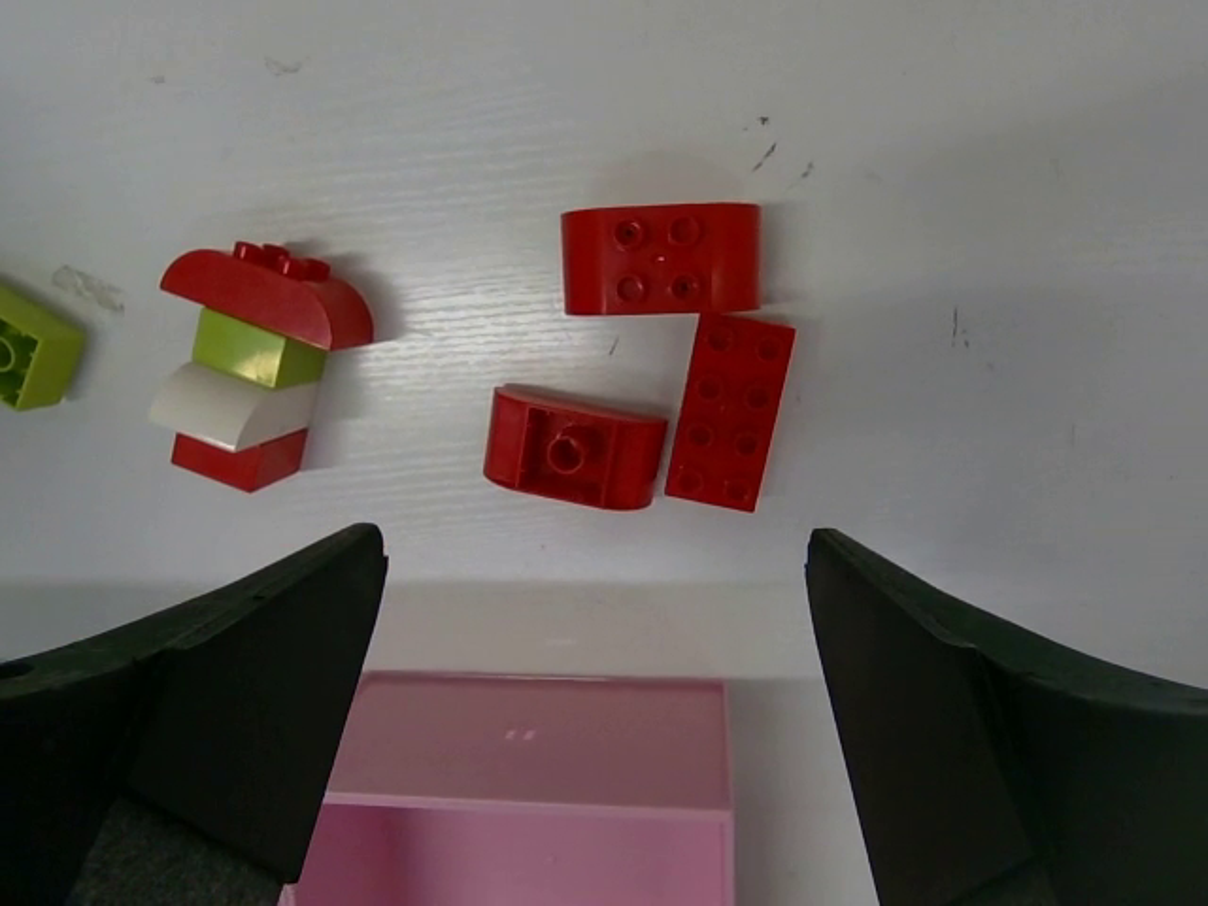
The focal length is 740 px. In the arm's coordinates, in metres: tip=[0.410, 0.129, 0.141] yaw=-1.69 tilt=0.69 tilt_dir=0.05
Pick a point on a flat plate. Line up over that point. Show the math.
Flat plate: at (729, 412)
Spot straight below the gripper: (649, 446)
Error right in the image ~ 0.027 m
Error up in the image ~ 0.013 m
Image right, in the arm's axes = (cos(yaw), sin(yaw)) = (cos(-1.69), sin(-1.69)) = (-0.119, -0.993)
Image up, in the arm's axes = (-sin(yaw), cos(yaw)) = (0.993, -0.119)
Move = error right * image right + error up * image up = 0.027 * (-0.119, -0.993) + 0.013 * (0.993, -0.119) = (0.010, -0.028) m
Target = tip + move = (0.410, 0.129) + (0.010, -0.028) = (0.420, 0.101) m
Length of the move = sqrt(0.010**2 + (-0.028)**2) = 0.030 m
Lined up to begin with (within 0.02 m)? 0.030 >= 0.02, so no
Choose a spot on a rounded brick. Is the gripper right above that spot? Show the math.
Rounded brick: at (572, 446)
Spot straight below the gripper: (649, 446)
Error right in the image ~ -0.027 m
Error up in the image ~ -0.001 m
Image right, in the arm's axes = (cos(yaw), sin(yaw)) = (cos(-1.69), sin(-1.69)) = (-0.119, -0.993)
Image up, in the arm's axes = (-sin(yaw), cos(yaw)) = (0.993, -0.119)
Move = error right * image right + error up * image up = -0.027 * (-0.119, -0.993) + (-0.001) * (0.993, -0.119) = (0.002, 0.027) m
Target = tip + move = (0.410, 0.129) + (0.002, 0.027) = (0.412, 0.156) m
Length of the move = sqrt(0.002**2 + 0.027**2) = 0.027 m
Lined up (within 0.02 m)? 0.027 >= 0.02, so no
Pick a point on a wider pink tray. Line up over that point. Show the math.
Wider pink tray: at (529, 793)
Spot straight below the gripper: (649, 446)
Error right in the image ~ -0.029 m
Error up in the image ~ -0.099 m
Image right, in the arm's axes = (cos(yaw), sin(yaw)) = (cos(-1.69), sin(-1.69)) = (-0.119, -0.993)
Image up, in the arm's axes = (-sin(yaw), cos(yaw)) = (0.993, -0.119)
Move = error right * image right + error up * image up = -0.029 * (-0.119, -0.993) + (-0.099) * (0.993, -0.119) = (-0.095, 0.041) m
Target = tip + move = (0.410, 0.129) + (-0.095, 0.041) = (0.315, 0.170) m
Length of the move = sqrt((-0.095)**2 + 0.041**2) = 0.103 m
Lined up to begin with (within 0.02 m)? 0.103 >= 0.02, so no
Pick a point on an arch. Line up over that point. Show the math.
Arch: at (661, 257)
Spot straight below the gripper: (649, 446)
Error right in the image ~ 0.006 m
Error up in the image ~ 0.061 m
Image right, in the arm's axes = (cos(yaw), sin(yaw)) = (cos(-1.69), sin(-1.69)) = (-0.119, -0.993)
Image up, in the arm's axes = (-sin(yaw), cos(yaw)) = (0.993, -0.119)
Move = error right * image right + error up * image up = 0.006 * (-0.119, -0.993) + 0.061 * (0.993, -0.119) = (0.060, -0.013) m
Target = tip + move = (0.410, 0.129) + (0.060, -0.013) = (0.470, 0.116) m
Length of the move = sqrt(0.060**2 + (-0.013)**2) = 0.061 m
Lined up to begin with (within 0.02 m)? 0.061 >= 0.02, so no
